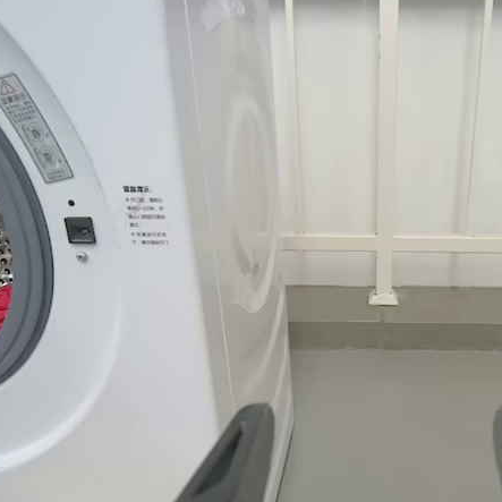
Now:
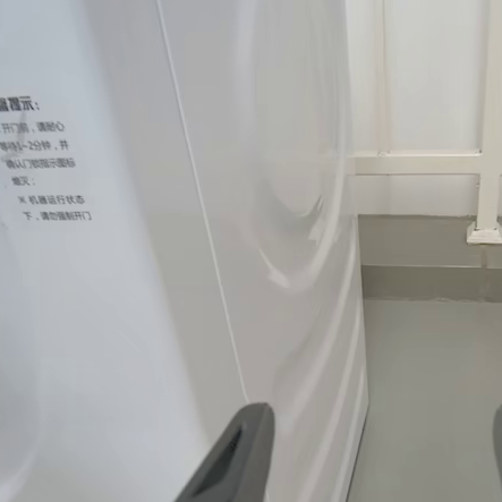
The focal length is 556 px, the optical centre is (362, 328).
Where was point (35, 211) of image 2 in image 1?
[138, 240]
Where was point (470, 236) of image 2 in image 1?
[371, 299]
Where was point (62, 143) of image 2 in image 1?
[160, 207]
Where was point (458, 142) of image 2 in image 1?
[358, 227]
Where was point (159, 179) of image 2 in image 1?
[199, 226]
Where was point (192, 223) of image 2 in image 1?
[209, 250]
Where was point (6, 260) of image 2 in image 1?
[104, 268]
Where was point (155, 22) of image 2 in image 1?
[200, 153]
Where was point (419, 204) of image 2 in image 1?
[333, 275]
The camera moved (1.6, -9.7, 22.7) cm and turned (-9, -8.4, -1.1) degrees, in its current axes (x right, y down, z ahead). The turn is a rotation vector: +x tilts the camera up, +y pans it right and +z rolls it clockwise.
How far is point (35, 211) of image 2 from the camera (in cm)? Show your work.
In image 1: (138, 240)
Lens distortion: small
Corrected for the turn = (138, 240) rotated by (9, 8.4, 1.1) degrees = (224, 150)
Parallax in x = 224 - 35 = 189 px
Pixels from centre = 224 - 362 = -138 px
Depth = (focal length · move right - pixels from centre · move ahead) / parallax = (556 · 1.6 - (-138) · 22.7) / 189 = (889.6 - (-3132.6)) / 189 = 4022.2 / 189 = 21.3 cm
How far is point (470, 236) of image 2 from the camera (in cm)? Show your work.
In image 1: (371, 299)
Lens distortion: small
Corrected for the turn = (371, 299) rotated by (9, 8.4, 1.1) degrees = (456, 210)
Parallax in y = 210 - 236 = -26 px
Pixels from centre = 210 - 328 = -118 px
Depth = (focal length · move down - pixels from centre · move ahead) / parallax = (556 · (-9.7) - (-118) · 22.7) / (-26) = (-5393.2 - (-2678.6)) / (-26) = -2714.6 / (-26) = 104.4 cm
